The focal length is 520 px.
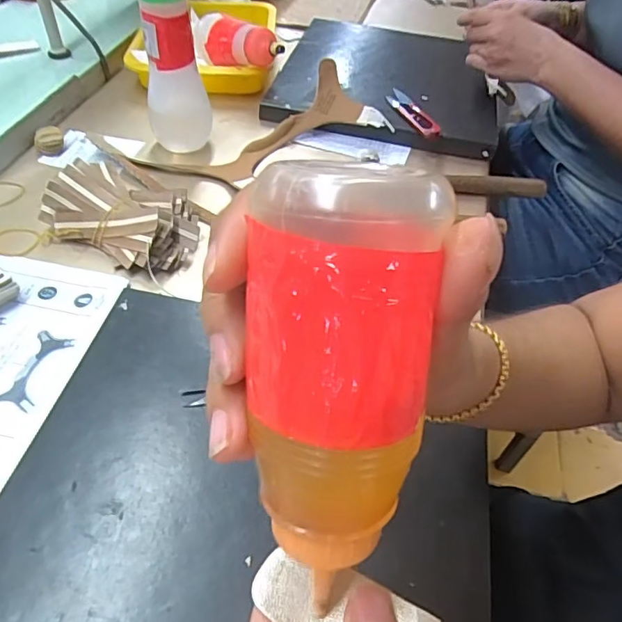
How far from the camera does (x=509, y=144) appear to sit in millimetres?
774

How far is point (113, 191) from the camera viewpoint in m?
0.493

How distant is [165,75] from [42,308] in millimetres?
274

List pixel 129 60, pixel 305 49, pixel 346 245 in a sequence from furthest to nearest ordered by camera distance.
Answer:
pixel 305 49, pixel 129 60, pixel 346 245

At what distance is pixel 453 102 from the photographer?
68.2 cm

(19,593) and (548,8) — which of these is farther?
(548,8)

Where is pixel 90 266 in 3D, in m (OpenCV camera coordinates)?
(-0.206, -0.041, 0.482)

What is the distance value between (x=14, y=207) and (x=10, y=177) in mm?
52

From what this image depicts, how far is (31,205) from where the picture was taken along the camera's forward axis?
0.534m

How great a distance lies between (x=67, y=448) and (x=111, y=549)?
0.077 meters

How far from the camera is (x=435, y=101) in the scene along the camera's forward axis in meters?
0.682

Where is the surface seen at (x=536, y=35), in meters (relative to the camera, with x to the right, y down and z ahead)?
(0.257, -0.315, 0.589)

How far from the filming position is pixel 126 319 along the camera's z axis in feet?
1.369

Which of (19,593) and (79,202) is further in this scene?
(79,202)

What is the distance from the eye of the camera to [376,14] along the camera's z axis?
0.907 m

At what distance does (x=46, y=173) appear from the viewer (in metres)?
0.572

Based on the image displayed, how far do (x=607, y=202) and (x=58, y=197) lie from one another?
639mm

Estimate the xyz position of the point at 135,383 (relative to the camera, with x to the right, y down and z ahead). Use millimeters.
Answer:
(-129, 53, 379)

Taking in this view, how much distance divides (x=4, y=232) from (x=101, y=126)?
9.37 inches

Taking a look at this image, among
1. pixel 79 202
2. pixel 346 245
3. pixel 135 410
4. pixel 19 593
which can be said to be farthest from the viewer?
pixel 79 202

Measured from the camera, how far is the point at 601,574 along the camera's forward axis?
353mm

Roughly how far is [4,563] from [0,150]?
0.453m
